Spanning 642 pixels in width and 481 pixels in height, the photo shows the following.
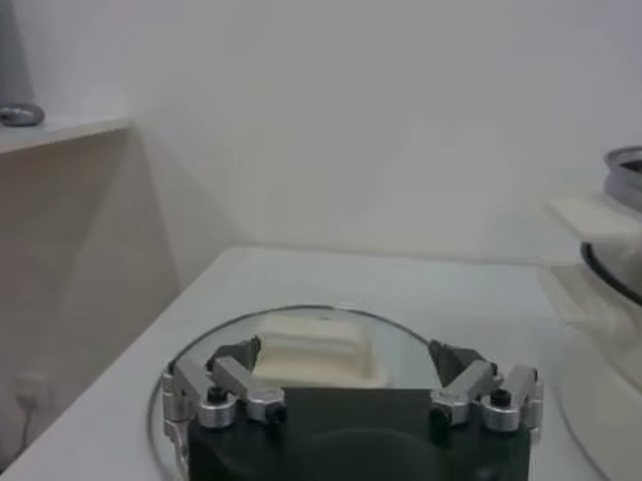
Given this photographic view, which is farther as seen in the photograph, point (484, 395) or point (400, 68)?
point (400, 68)

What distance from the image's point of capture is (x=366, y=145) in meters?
0.637

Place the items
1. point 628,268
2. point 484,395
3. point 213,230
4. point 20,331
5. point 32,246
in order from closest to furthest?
1. point 484,395
2. point 628,268
3. point 213,230
4. point 32,246
5. point 20,331

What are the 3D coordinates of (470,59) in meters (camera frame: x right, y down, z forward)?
(0.200, -0.242, 0.569)

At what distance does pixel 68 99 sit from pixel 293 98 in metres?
0.377

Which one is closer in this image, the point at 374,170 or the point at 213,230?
the point at 374,170

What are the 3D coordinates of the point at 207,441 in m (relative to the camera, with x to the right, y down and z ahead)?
(-0.036, 0.063, 0.135)

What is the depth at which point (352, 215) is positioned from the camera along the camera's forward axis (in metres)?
0.678

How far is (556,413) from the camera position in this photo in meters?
0.371

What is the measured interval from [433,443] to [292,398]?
0.174ft

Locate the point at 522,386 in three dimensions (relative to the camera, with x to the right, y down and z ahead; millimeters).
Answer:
(78, 56, 163)

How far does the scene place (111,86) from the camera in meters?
0.682

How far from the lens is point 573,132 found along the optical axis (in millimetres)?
573

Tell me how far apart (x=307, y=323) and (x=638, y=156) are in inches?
12.21

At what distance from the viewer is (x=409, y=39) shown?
0.575 meters

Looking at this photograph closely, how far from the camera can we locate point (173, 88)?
2.179ft

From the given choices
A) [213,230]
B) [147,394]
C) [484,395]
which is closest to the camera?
[484,395]

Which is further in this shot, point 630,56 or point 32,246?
point 32,246

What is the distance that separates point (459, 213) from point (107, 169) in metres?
0.583

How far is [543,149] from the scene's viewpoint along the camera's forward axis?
0.589 m

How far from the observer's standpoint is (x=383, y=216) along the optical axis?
0.668 meters

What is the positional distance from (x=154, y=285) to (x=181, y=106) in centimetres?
33.2

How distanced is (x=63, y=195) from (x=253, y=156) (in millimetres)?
367
